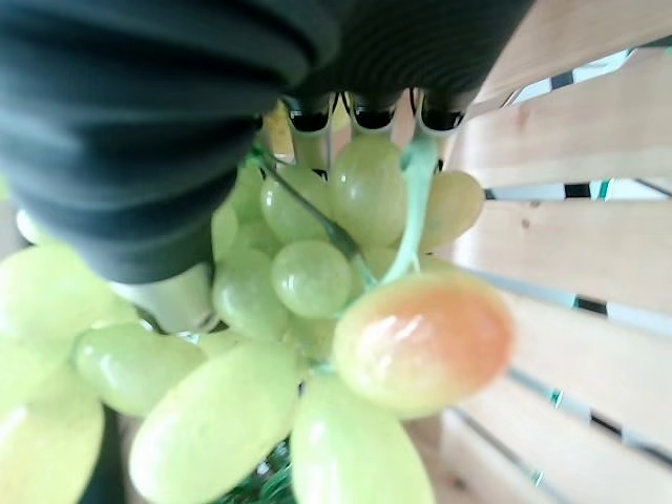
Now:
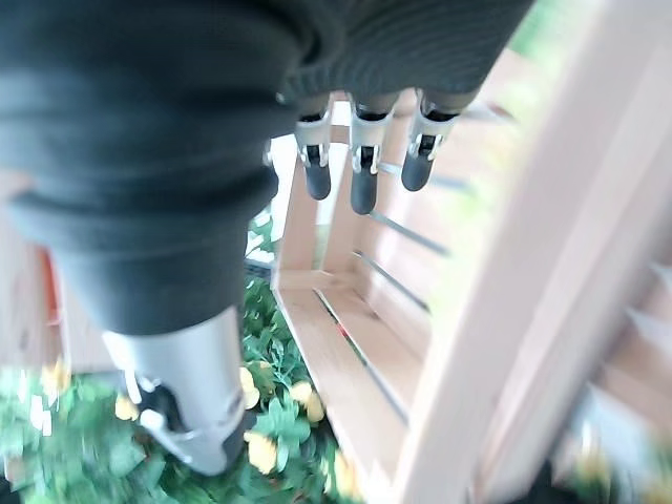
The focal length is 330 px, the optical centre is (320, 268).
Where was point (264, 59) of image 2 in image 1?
on the gripper
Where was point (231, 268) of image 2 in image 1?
on the gripper
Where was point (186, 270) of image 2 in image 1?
on the gripper
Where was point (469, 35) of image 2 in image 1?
on the gripper
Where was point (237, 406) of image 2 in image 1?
moved
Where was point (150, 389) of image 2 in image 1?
moved
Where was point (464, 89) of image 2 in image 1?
on the gripper
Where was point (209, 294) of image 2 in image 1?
on the gripper
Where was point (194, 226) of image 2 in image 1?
on the gripper
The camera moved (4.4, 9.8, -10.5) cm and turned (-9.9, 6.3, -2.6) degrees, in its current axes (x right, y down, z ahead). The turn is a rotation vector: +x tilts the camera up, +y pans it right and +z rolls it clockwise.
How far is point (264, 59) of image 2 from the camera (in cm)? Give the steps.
Match in image 1: it moves with the camera, so can't triangulate
Depth by eye ≈ 4.8 cm
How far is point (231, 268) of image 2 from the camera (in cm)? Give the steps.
Match in image 1: it moves with the camera, so can't triangulate
Depth by eye ≈ 7.6 cm
